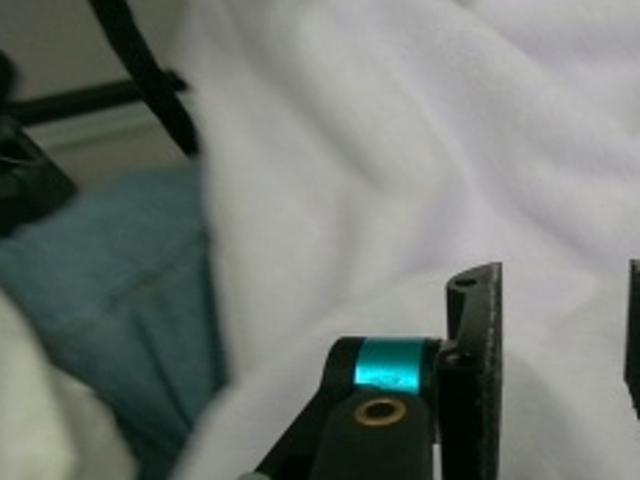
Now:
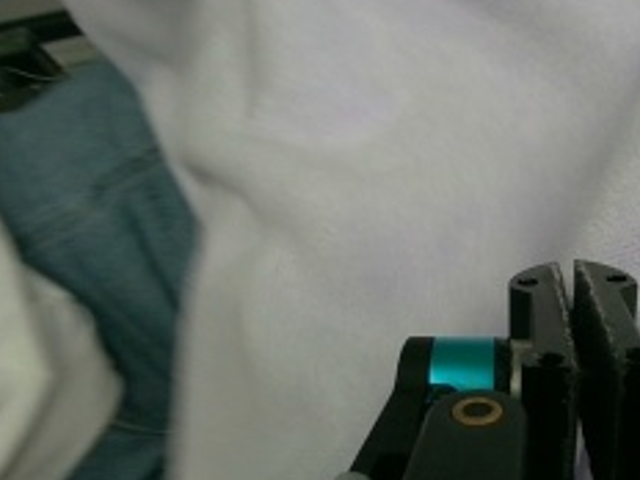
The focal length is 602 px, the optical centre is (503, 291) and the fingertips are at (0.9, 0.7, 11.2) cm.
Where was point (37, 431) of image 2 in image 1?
out of view
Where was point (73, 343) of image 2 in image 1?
[95, 431]
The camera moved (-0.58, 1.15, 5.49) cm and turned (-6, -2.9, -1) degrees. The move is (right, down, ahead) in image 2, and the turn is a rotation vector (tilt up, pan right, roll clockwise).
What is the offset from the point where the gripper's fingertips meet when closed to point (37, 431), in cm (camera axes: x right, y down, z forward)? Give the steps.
In image 1: out of view, so can't triangulate
Depth ~ 21.9 cm
Right of the camera ~ -17.2 cm
Down from the camera ~ 5.2 cm
From the fingertips = (right, down, depth) - fingertips = (-17.2, 5.2, 21.9) - (0.9, 0.7, 11.2) = (-18.1, 4.5, 10.7) cm
Would the fingertips close on that exact spot? no
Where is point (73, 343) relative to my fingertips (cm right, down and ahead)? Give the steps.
In image 1: (95, 431)
Lens distortion: small
With the camera's turn undone = (95, 431) rotated by (6, 2.9, 1) degrees = (143, 356)
Disparity in x = 143 - 73 = 70 px
Pixels from centre = 143 - 503 = -360 px
Depth = (focal length * move right - pixels from centre * move ahead) / disparity = (602 * (-0.58) - (-360) * 5.49) / 70 = (-349.16 - (-1976.4)) / 70 = 1627.24 / 70 = 23.2 cm
Right of the camera ~ -16.8 cm
Down from the camera ~ 2.0 cm
From the fingertips = (right, down, depth) - fingertips = (-16.8, 2.0, 23.2) - (0.9, 0.7, 11.2) = (-17.7, 1.3, 12.0) cm
Would the fingertips close on that exact spot? no
